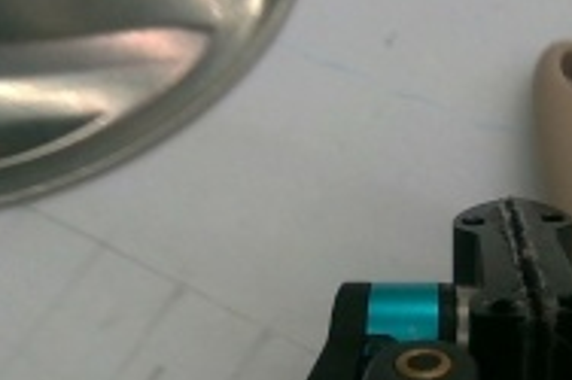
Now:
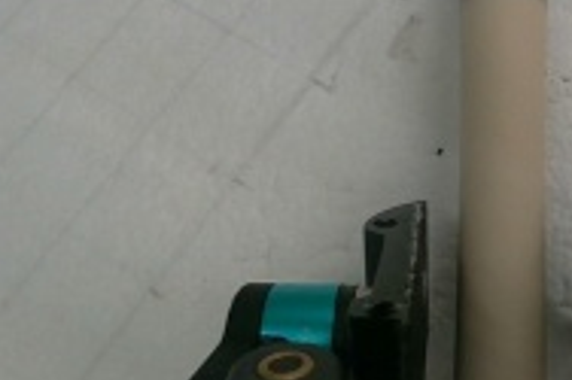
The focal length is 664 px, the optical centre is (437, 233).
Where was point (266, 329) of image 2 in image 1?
on the gripper
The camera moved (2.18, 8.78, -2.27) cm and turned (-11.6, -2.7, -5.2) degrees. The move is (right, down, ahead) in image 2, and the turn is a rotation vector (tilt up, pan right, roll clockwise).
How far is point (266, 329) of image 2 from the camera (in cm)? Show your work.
Match in image 1: it moves with the camera, so can't triangulate
Estimated depth ~ 7.7 cm
